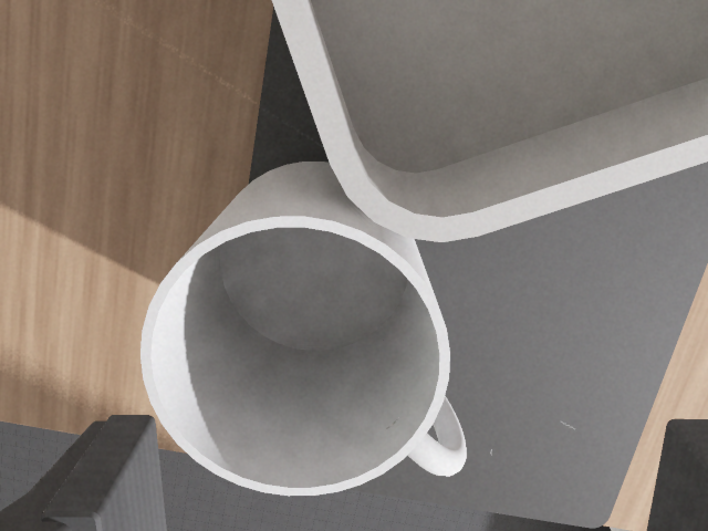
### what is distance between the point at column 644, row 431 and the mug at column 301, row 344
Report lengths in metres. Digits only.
0.172

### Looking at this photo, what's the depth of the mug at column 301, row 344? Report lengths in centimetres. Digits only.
28.0

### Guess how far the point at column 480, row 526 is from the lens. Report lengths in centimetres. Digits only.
143.1

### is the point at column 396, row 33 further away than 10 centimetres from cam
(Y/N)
Y

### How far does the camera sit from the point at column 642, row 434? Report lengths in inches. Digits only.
11.8

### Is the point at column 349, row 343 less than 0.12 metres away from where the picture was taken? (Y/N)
N

